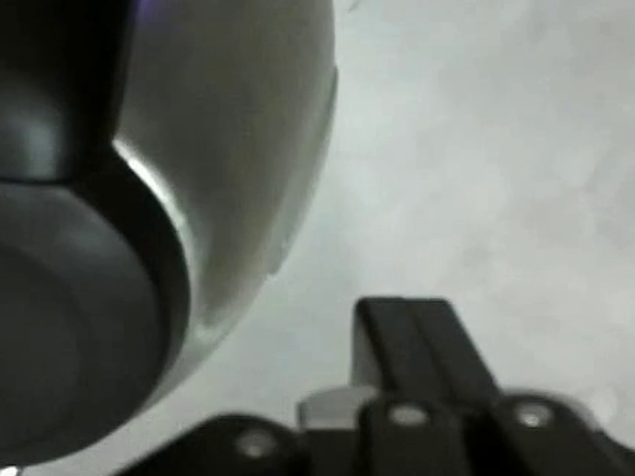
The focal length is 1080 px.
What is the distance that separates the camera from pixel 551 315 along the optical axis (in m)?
0.463

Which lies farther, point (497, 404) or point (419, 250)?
point (419, 250)

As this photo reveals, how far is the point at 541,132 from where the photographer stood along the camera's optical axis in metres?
0.421

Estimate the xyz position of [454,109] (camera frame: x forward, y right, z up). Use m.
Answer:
(0.414, 0.051, 0.049)

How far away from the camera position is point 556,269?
0.451 metres

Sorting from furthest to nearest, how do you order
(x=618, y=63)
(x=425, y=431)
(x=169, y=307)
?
(x=618, y=63) > (x=169, y=307) > (x=425, y=431)

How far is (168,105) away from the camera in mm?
162

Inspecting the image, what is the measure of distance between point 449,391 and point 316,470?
23mm

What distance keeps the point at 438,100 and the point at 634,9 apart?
0.075 metres

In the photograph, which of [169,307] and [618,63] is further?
[618,63]

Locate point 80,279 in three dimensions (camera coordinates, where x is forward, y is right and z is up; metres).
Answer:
(0.147, -0.033, -0.006)

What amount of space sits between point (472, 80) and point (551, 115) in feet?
0.112

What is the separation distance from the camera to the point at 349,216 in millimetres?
434

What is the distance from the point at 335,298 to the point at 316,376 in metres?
0.041

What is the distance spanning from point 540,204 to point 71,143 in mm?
318

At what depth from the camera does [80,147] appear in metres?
0.143

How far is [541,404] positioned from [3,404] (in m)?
0.076

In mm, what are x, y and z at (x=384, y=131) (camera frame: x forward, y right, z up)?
(417, 25, 41)

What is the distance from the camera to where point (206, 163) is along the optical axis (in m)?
0.169

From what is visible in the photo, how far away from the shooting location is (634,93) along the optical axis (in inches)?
16.36

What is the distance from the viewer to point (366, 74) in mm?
405

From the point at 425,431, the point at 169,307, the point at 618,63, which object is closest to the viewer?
the point at 425,431

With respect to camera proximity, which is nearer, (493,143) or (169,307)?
(169,307)
